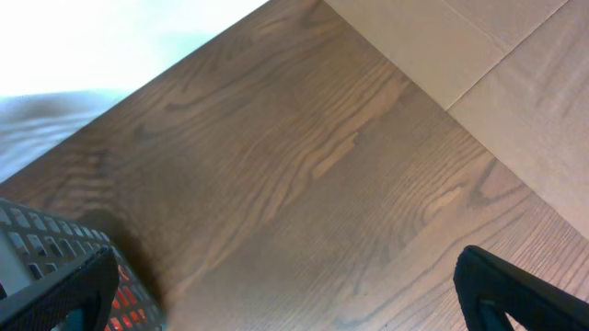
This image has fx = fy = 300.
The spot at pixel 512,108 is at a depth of 440 millimetres.
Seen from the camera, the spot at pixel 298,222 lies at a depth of 500 millimetres.
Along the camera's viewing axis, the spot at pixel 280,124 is 548 millimetres out.
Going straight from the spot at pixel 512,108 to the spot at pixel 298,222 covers 369 millimetres.
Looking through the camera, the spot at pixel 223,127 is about 547 millimetres away.
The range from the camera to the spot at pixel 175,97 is 564 millimetres.
